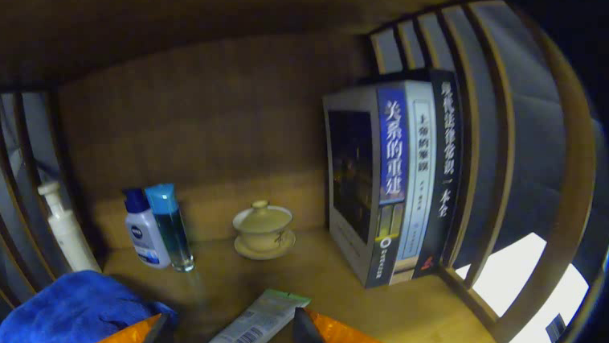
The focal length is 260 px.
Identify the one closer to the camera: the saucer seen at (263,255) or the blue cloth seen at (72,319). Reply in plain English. Should be the blue cloth.
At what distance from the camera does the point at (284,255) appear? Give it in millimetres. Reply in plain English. Approximately 382 mm.
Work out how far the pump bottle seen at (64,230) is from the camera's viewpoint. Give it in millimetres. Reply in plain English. About 251 mm from the camera.
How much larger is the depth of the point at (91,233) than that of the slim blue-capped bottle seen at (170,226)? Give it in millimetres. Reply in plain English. The gap is 58 mm.
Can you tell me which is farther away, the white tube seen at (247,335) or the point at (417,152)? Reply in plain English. The point at (417,152) is more distant.
